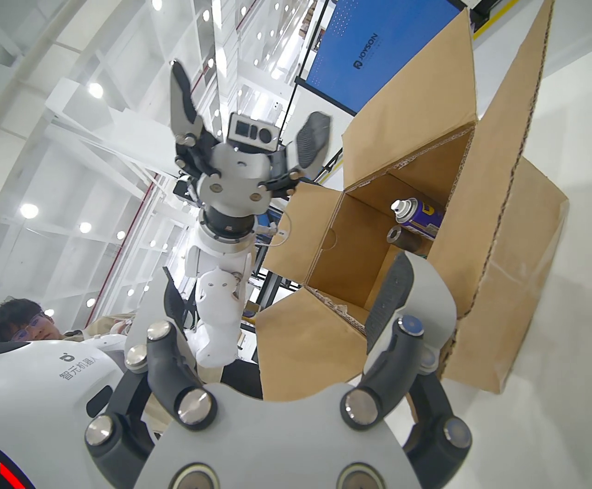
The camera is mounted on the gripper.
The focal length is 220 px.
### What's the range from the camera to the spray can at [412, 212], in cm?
34.0

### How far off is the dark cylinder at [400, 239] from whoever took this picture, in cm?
42.2

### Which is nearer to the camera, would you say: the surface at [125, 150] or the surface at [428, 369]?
surface at [428, 369]

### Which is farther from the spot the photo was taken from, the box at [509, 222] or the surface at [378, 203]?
surface at [378, 203]

